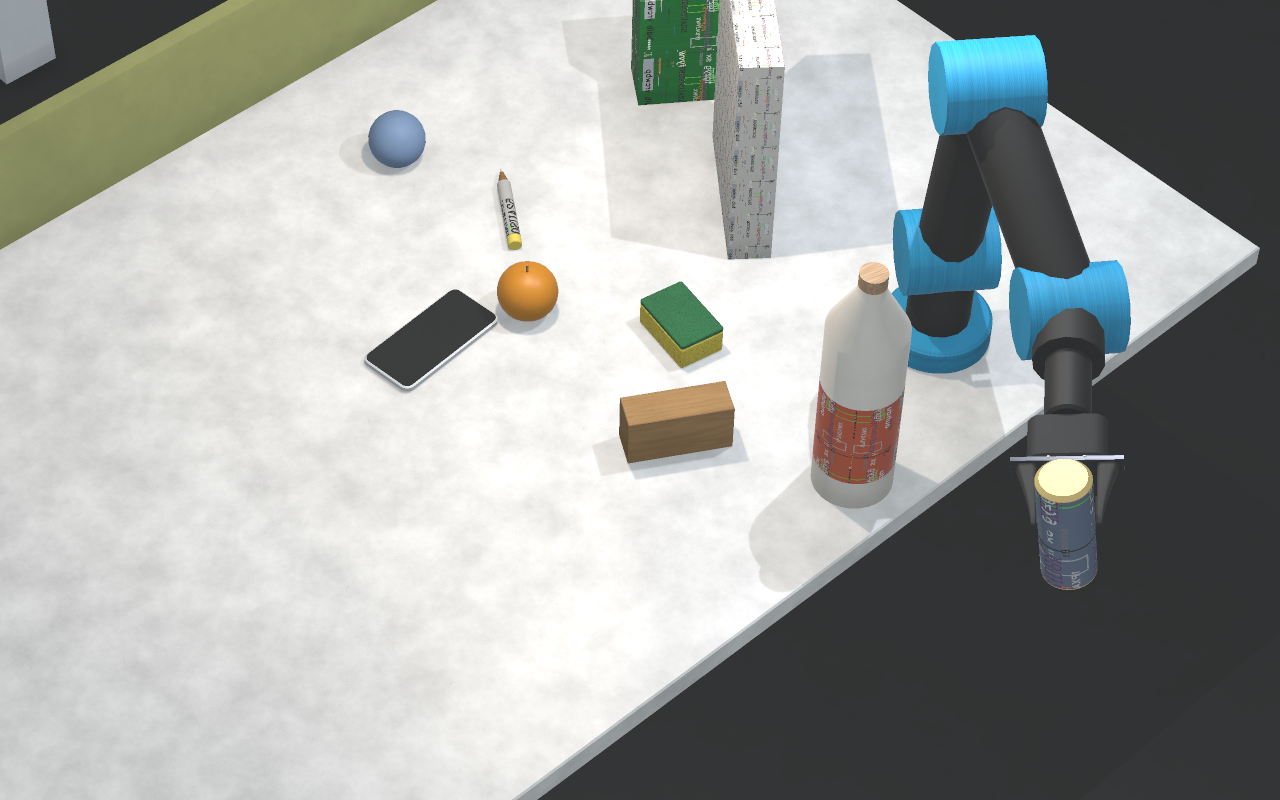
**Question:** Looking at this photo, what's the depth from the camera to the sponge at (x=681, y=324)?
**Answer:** 3.33 m

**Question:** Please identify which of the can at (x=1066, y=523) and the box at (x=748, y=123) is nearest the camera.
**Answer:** The can

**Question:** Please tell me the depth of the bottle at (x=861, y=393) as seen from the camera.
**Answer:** 3.07 m

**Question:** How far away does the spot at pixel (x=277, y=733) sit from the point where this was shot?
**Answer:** 3.00 m

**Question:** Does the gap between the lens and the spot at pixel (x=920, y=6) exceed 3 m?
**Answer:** Yes

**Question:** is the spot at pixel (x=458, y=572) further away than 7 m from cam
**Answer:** No

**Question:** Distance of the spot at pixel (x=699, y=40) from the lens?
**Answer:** 3.55 m

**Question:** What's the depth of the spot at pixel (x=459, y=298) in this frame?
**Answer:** 3.39 m

